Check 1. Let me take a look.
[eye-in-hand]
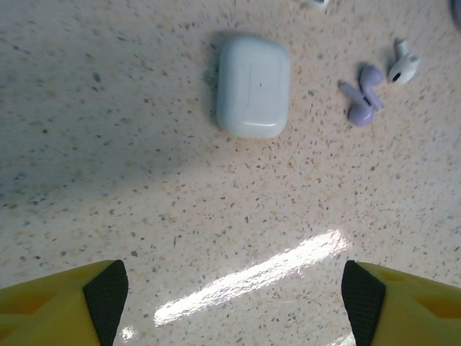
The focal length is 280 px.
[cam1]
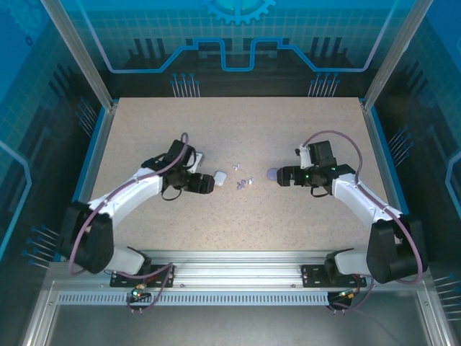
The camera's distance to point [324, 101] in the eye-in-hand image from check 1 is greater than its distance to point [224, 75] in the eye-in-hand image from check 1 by 0.031 meters.
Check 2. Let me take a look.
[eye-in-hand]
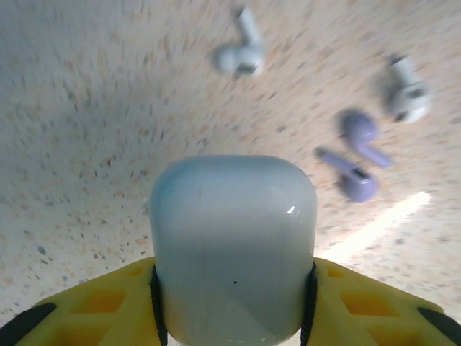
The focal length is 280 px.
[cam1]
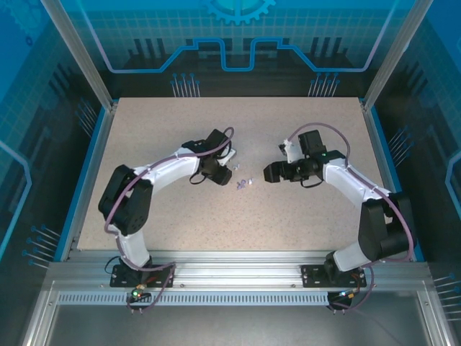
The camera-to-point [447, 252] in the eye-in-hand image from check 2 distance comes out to 0.154 meters.
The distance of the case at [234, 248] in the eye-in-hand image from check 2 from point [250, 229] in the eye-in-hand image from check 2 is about 0.006 meters.
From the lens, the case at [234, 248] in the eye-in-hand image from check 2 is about 0.068 meters away.
